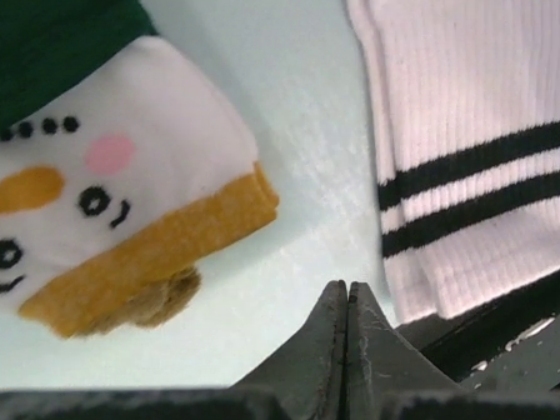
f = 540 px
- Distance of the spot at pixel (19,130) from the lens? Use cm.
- 12.7 cm, roughly.
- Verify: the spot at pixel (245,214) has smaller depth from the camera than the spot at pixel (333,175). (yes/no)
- yes
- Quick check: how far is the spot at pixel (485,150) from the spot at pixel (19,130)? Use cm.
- About 13.3 cm.
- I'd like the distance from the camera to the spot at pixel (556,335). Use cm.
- 21.8 cm.
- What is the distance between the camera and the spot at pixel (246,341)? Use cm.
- That's 18.3 cm.
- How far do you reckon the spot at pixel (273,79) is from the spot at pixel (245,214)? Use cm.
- 4.2 cm
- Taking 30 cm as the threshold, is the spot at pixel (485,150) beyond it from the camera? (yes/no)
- no
